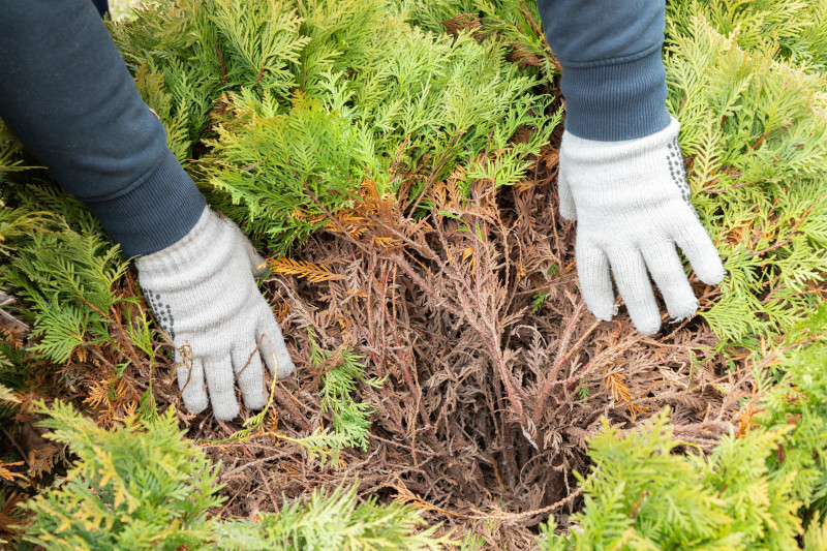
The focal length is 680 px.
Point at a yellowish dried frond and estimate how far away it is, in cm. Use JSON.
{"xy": [303, 270], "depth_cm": 62.9}
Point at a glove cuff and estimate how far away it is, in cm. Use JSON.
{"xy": [619, 147], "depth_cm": 61.0}
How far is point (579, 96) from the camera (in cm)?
61.1
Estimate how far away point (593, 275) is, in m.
0.613
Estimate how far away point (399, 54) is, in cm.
66.0
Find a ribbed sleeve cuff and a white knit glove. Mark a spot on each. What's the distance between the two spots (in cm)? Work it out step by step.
Ribbed sleeve cuff: pixel (151, 209), depth ~ 61.6 cm
White knit glove: pixel (634, 225), depth ~ 61.1 cm
Offset in the image plane ~ 43.4 cm
Depth offset = 61.6 - 61.1 = 0.5 cm
Distance = sqrt(offset in the image plane**2 + depth offset**2) = sqrt(43.4**2 + 0.5**2) = 43.4 cm
